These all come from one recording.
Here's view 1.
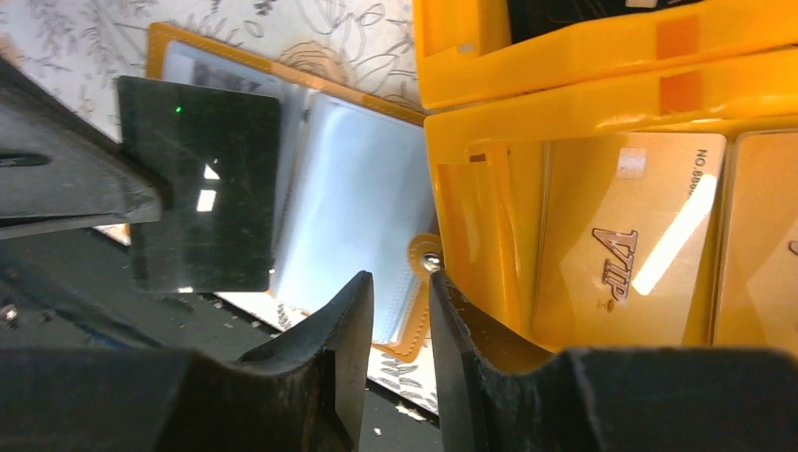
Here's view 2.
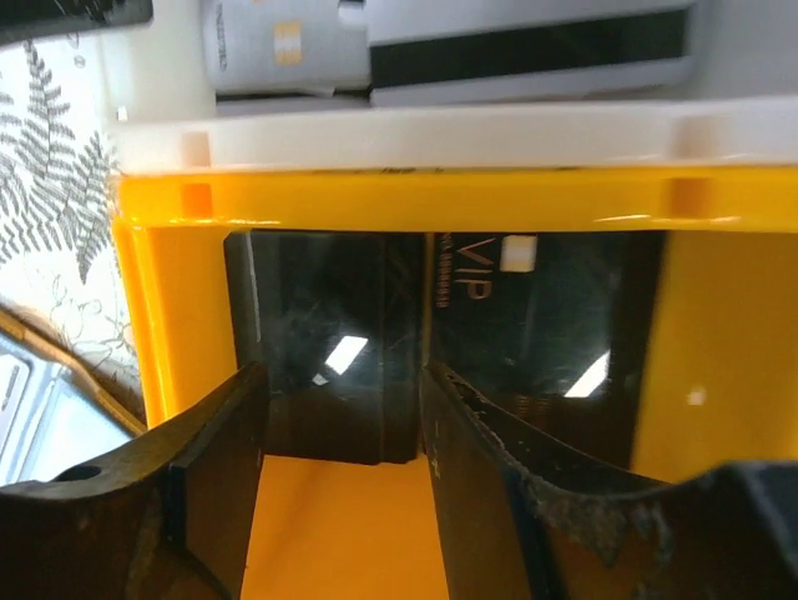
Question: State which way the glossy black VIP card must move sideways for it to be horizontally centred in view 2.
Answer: left

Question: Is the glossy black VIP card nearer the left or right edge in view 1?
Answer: left

